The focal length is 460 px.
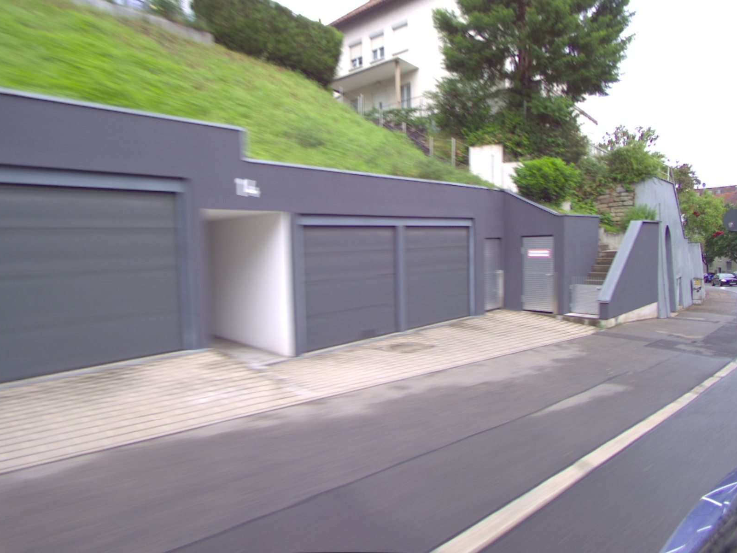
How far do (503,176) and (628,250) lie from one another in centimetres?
424

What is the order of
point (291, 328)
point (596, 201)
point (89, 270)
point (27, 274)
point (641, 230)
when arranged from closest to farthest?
point (27, 274) < point (89, 270) < point (291, 328) < point (641, 230) < point (596, 201)

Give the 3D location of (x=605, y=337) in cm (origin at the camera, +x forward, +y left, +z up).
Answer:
(955, -481, -119)

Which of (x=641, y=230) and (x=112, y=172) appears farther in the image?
(x=641, y=230)

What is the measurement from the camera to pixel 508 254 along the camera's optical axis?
12.8 meters

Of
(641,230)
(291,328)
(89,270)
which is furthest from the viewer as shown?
(641,230)

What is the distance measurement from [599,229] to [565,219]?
7.05 ft

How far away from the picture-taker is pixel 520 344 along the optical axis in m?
8.46

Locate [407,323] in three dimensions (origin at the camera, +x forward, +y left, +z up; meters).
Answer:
(10.15, -0.85, -1.00)

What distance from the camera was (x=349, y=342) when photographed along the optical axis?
352 inches

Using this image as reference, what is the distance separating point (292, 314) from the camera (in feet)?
25.8

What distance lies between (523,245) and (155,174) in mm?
9523

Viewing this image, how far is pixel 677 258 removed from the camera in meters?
16.1

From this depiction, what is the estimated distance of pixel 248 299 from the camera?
351 inches

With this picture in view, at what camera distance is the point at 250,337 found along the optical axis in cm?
896

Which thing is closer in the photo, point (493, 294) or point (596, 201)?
point (493, 294)

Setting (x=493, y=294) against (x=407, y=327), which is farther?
(x=493, y=294)

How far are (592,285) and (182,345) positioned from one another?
977 centimetres

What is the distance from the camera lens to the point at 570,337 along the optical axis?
9425 millimetres

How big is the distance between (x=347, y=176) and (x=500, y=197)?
5563mm

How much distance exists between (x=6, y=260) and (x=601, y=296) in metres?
11.6

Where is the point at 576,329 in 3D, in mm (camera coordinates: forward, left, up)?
(10481, -4660, -1142)

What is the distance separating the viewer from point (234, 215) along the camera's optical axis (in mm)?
8937
